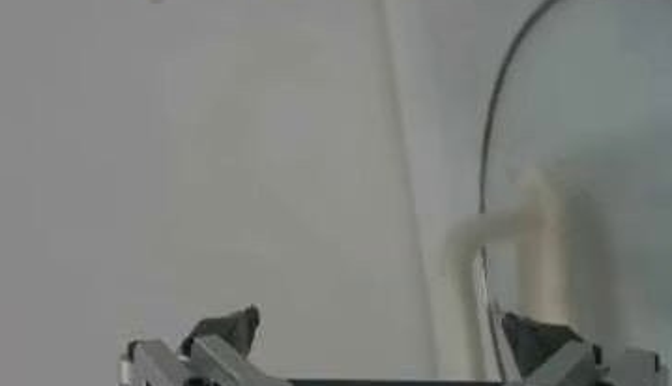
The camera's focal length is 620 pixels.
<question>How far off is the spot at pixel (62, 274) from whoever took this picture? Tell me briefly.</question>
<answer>The spot at pixel (62, 274) is at a depth of 58.8 cm.</answer>
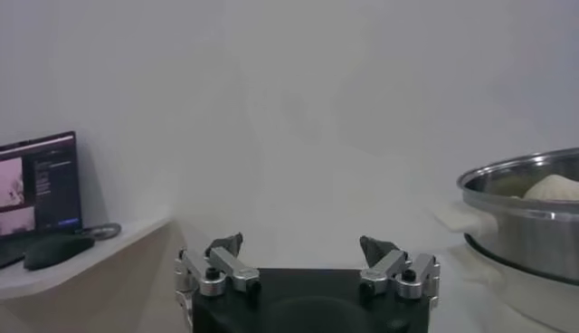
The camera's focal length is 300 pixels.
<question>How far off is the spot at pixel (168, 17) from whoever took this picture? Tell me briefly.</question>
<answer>The spot at pixel (168, 17) is at a depth of 70.8 cm.</answer>
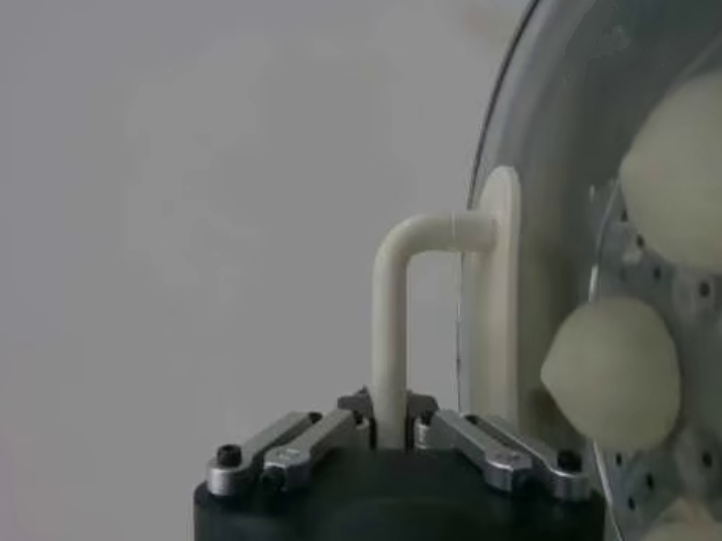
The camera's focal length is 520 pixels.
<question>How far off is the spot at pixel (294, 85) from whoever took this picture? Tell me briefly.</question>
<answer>The spot at pixel (294, 85) is at a depth of 53.9 cm.</answer>
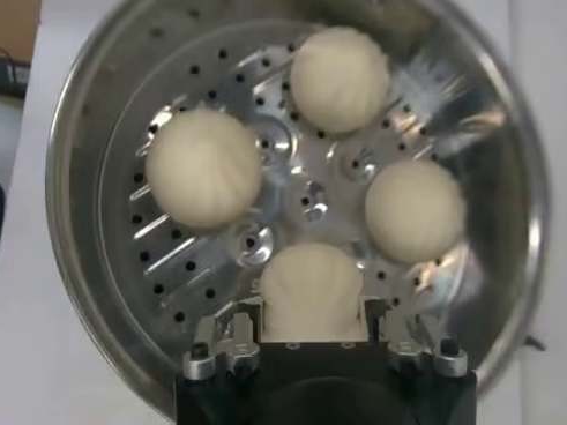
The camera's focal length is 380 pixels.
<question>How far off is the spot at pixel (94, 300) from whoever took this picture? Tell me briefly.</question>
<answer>The spot at pixel (94, 300) is at a depth of 18.3 cm.</answer>
